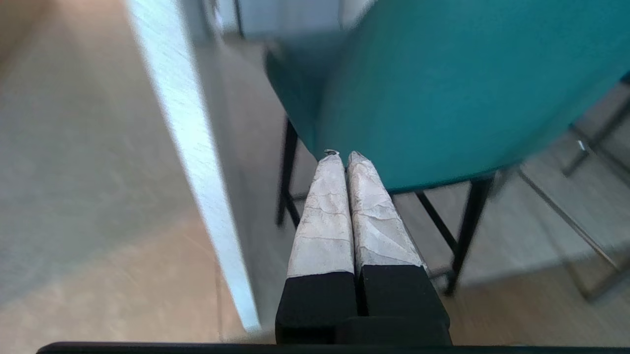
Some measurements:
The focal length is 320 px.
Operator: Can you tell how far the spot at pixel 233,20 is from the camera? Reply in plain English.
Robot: The spot at pixel 233,20 sits 194.2 cm from the camera.
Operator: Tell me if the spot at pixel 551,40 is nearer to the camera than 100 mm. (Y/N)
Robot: N
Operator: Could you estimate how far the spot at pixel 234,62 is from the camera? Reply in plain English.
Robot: The camera sees the spot at pixel 234,62 at a depth of 181.4 cm.
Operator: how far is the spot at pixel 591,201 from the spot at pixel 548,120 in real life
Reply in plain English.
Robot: The distance of the spot at pixel 548,120 from the spot at pixel 591,201 is about 113.4 cm.
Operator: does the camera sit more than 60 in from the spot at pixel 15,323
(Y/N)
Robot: N
